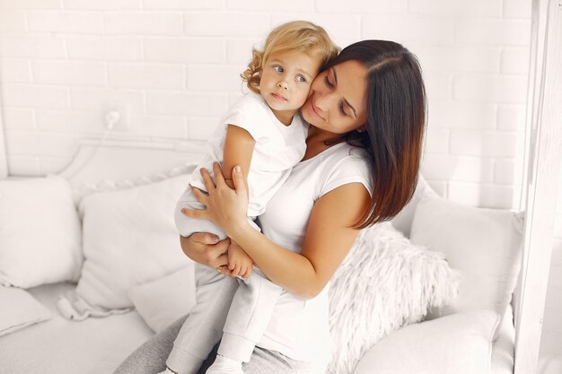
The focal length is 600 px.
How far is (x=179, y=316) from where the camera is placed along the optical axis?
6.27 feet

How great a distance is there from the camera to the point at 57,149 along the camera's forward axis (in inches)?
100.0

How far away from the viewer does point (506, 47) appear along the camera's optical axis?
2031 mm

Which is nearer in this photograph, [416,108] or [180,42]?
[416,108]

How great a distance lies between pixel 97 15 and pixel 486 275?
173 centimetres

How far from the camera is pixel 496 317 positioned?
5.69ft

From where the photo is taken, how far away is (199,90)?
233cm

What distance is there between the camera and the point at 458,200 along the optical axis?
7.20ft

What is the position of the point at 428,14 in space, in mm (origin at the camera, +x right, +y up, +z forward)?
(509, 594, 2061)

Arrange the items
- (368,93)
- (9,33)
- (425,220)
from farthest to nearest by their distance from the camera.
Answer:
(9,33), (425,220), (368,93)

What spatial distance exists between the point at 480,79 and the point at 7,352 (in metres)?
1.77

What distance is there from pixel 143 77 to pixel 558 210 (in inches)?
63.6

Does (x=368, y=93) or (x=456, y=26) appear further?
(x=456, y=26)

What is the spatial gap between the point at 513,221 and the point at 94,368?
1.33 metres

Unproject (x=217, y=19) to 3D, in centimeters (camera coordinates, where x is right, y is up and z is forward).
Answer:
(-24, 63, 224)

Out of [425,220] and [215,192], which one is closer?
[215,192]

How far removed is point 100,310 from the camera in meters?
2.11

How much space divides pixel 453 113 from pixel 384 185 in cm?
94

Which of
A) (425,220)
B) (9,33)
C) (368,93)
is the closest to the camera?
(368,93)

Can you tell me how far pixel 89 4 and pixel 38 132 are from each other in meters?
0.59

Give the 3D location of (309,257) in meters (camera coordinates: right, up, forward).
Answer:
(0.06, -0.15, 1.29)

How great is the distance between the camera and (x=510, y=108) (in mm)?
2070

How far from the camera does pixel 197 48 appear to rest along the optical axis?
2.29m
